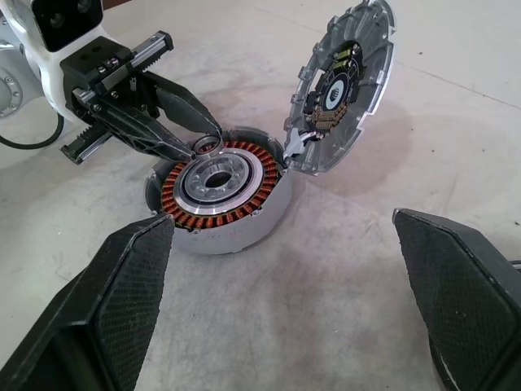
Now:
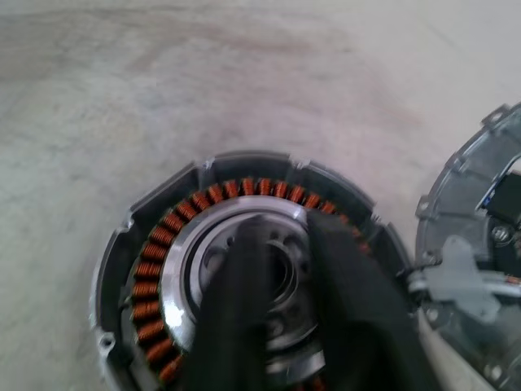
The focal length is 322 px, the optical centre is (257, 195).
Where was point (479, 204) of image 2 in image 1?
[302, 110]
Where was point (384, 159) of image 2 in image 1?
hidden
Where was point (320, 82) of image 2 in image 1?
[258, 91]
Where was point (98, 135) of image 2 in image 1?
[138, 159]
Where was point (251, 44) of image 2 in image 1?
[215, 84]
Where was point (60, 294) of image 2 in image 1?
hidden
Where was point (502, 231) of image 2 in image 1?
[307, 117]
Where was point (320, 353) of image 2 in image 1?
[238, 188]
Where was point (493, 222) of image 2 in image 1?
[305, 115]
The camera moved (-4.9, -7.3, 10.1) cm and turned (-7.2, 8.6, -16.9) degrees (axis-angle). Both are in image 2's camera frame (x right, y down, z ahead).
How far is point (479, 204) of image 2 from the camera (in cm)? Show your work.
Match in image 1: (302, 110)
Lens distortion: small
Corrected for the turn = (302, 110) rotated by (7.2, -8.6, 16.9) degrees = (284, 78)
Parallax in x = 284 − 479 = -195 px
Pixels from centre = 284 − 257 = 27 px
Depth = (focal length × move right − pixels from centre × move ahead) ÷ parallax = (322 × (-4.9) − 27 × 10.1) ÷ (-195) = (-1577.8 − 272.7) ÷ (-195) = -1850.5 ÷ (-195) = 9.5 cm
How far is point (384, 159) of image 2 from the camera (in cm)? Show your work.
Match in image 1: hidden, so can't triangulate
Depth ≈ 16.8 cm
